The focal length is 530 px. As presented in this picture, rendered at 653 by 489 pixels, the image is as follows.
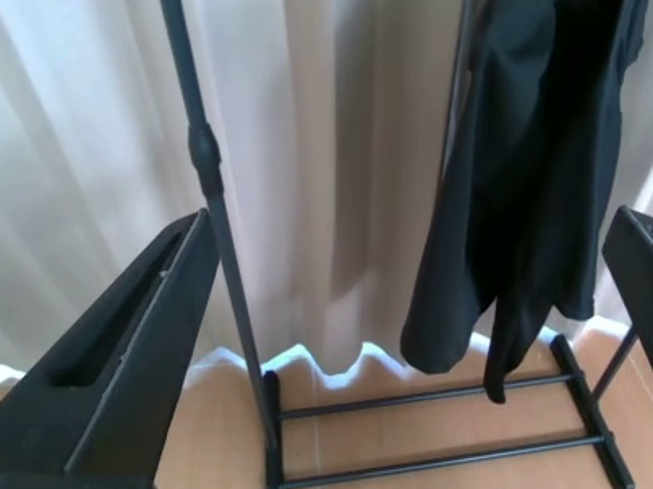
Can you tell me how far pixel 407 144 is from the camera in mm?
905

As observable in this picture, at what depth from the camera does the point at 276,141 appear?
0.886 meters

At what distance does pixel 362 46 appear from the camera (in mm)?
755

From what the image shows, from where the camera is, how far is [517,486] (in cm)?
112.3

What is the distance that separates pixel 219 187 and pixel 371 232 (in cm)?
51.1

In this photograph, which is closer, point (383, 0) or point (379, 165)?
point (383, 0)

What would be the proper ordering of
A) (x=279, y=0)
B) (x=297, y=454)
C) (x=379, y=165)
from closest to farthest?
(x=279, y=0) < (x=379, y=165) < (x=297, y=454)

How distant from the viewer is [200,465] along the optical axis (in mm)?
1265

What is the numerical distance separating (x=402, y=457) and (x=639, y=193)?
768mm

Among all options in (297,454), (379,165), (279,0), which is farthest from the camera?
(297,454)

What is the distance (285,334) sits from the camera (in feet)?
4.264

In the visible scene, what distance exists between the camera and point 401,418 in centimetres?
126.4

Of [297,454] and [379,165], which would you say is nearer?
[379,165]

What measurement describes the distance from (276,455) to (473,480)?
0.452 meters

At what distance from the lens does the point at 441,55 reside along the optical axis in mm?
766

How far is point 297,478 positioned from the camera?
3.930 ft

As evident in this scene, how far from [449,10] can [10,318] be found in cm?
112.6

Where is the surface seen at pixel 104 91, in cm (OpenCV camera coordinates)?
(-33.1, -23.1, 82.2)

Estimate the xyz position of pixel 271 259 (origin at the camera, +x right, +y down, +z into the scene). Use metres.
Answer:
(-0.110, 0.031, 1.099)

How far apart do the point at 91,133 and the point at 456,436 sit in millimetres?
989

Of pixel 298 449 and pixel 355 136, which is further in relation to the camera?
pixel 298 449

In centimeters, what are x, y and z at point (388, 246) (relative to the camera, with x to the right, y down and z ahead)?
(13.2, 0.5, 110.0)

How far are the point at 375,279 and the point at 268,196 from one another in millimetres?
347
